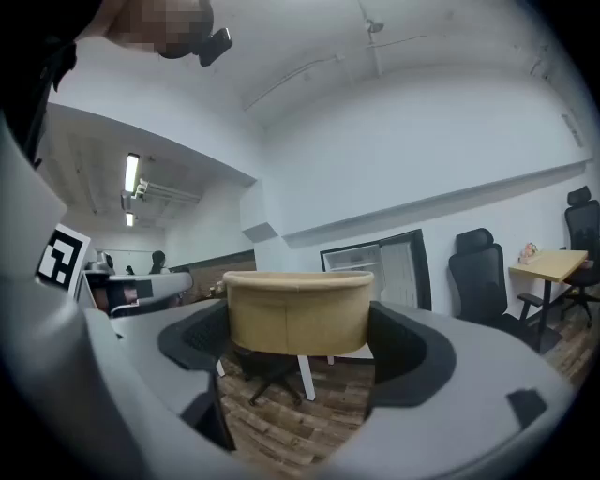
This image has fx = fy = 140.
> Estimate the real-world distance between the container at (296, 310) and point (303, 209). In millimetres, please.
1381 mm
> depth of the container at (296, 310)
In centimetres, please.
6.2 cm
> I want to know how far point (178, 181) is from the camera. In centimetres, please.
245.5 cm
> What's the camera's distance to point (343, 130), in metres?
1.231 m
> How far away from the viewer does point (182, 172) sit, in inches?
89.5 in
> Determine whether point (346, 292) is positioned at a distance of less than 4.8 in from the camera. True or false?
True
